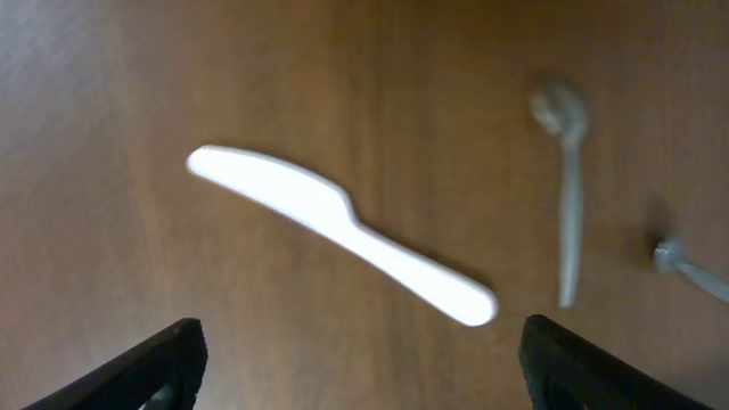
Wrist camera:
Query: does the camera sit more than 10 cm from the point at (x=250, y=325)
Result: yes
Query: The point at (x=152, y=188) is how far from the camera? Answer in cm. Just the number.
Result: 17.1
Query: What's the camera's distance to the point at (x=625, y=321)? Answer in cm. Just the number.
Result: 23.2
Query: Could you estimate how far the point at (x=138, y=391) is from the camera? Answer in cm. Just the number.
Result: 6.9
